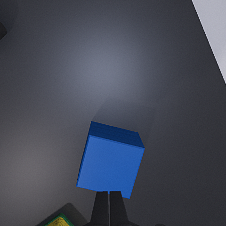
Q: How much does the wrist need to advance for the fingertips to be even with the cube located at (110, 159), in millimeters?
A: Approximately 61 mm.
